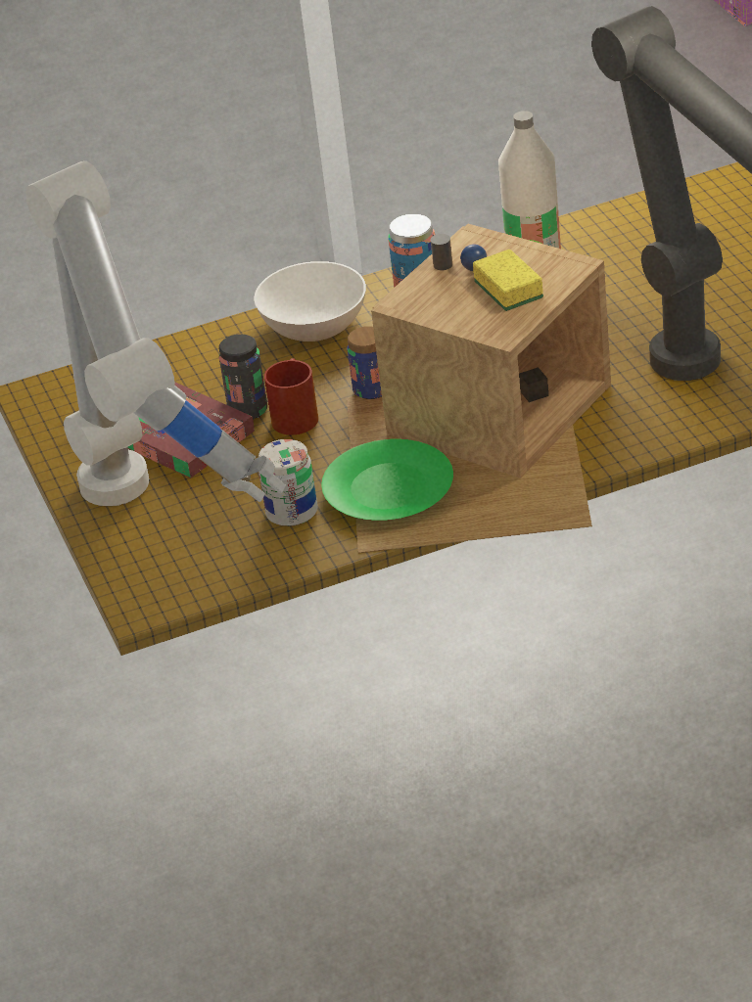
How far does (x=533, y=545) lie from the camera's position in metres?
4.713

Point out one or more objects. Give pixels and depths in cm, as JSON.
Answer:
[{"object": "bowl", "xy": [310, 299], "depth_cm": 417.6}, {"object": "jar", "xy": [243, 375], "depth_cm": 389.7}]

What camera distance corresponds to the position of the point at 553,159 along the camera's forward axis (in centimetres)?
401.7

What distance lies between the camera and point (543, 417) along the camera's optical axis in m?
3.851

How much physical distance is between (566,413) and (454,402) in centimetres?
19.5

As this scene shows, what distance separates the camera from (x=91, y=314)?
3.348 metres

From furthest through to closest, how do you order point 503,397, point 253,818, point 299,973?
point 253,818 → point 299,973 → point 503,397

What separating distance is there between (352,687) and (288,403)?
75.3cm

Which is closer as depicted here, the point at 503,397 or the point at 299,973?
the point at 503,397

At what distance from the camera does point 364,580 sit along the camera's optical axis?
4.683m

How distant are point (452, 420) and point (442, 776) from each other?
749 millimetres

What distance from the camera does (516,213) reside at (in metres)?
4.045

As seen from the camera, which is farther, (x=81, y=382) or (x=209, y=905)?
(x=209, y=905)

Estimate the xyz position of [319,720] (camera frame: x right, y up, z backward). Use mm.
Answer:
(-96, -375, -4401)

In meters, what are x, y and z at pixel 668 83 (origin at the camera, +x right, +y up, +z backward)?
(0.411, 0.587, -3.622)

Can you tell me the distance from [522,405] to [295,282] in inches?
19.83

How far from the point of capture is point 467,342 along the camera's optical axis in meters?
3.671

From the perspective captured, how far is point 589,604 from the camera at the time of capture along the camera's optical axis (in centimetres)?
456.7
